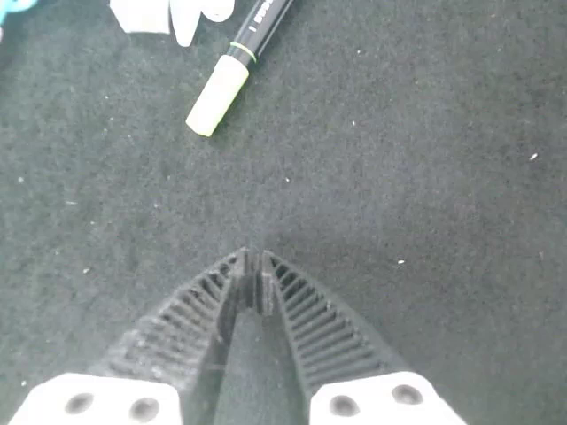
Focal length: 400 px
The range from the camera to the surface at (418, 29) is 14.1 cm.
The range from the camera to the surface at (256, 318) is 13.5 cm.
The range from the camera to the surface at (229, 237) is 13.8 cm.
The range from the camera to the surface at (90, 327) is 13.8 cm.
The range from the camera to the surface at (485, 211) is 13.9 cm.
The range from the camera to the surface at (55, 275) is 13.9 cm.
